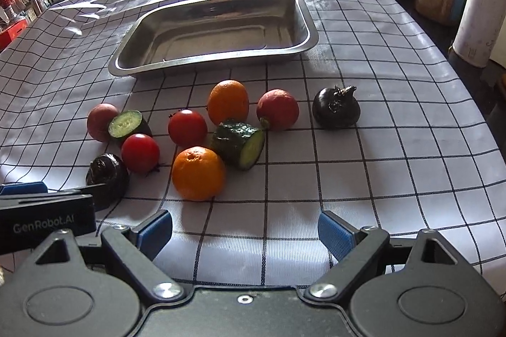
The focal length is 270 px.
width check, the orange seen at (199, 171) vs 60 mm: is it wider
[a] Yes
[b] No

b

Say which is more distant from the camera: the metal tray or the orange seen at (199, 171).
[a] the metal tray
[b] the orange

a

